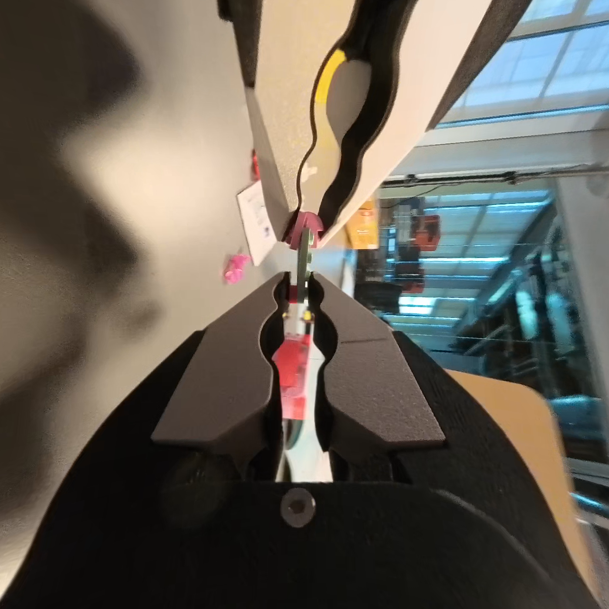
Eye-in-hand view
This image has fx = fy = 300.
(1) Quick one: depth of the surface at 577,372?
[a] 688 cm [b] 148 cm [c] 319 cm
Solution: [c] 319 cm
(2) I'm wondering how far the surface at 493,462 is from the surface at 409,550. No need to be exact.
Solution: 3 cm
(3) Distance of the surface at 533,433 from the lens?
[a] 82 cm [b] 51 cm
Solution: [b] 51 cm
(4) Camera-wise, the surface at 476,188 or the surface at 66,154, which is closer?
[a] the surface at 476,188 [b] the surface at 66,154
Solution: [b] the surface at 66,154
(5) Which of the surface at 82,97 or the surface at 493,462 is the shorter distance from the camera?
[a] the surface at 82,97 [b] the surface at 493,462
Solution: [b] the surface at 493,462
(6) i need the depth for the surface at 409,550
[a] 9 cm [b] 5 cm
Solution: [b] 5 cm
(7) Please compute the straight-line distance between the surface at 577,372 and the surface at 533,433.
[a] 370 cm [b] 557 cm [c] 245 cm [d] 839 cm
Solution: [a] 370 cm
